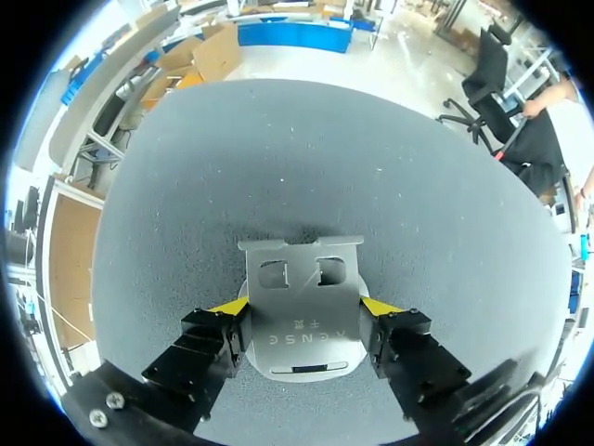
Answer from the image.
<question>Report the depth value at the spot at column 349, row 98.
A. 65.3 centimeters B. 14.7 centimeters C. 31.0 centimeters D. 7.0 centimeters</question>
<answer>B. 14.7 centimeters</answer>
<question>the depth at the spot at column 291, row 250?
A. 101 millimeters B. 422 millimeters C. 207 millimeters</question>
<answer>A. 101 millimeters</answer>
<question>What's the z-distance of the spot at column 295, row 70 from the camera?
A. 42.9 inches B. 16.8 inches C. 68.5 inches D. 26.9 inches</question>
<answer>A. 42.9 inches</answer>
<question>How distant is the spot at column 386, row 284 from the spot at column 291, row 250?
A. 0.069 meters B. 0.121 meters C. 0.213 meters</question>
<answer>A. 0.069 meters</answer>
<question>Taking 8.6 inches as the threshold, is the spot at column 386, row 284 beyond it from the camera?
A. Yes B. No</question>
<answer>B. No</answer>
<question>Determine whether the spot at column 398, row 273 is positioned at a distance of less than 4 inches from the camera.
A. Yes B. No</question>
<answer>B. No</answer>
